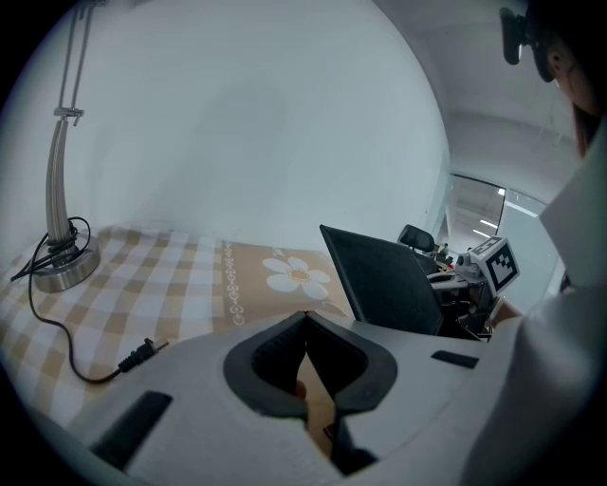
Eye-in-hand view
### distance from camera to the spot at pixel 355,147, in cm? Tell me briefly.
Depth: 49.2 centimeters.

### What distance separates the spot at pixel 355,147 from the spot at pixel 251,127, in cm? Answer in a sentence.
That's roughly 39.7 centimeters.

### Which has more distance from the camera: the spot at pixel 178,254 or the spot at pixel 361,171? Tell me briefly.
The spot at pixel 361,171.

### How far does the spot at pixel 243,296 lie from the point of view of this shot, in cm? Tell me briefly.
Roughly 22.0 centimeters.

